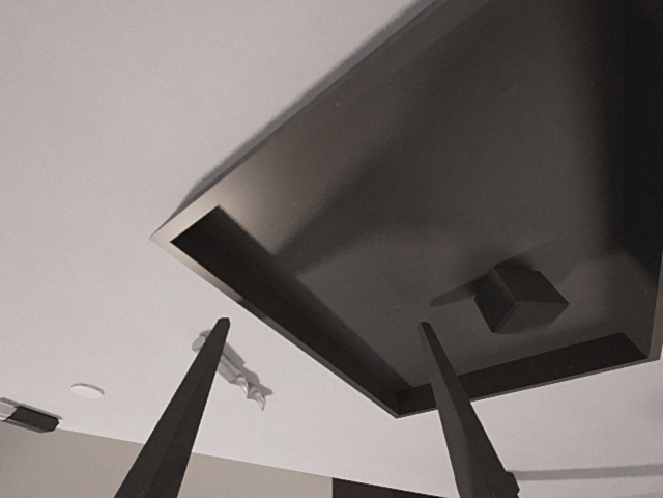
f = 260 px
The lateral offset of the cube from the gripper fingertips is 3.4 inches to the right.
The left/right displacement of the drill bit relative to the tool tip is 2.7 inches to the left.
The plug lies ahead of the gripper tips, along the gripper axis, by 0.4 inches.
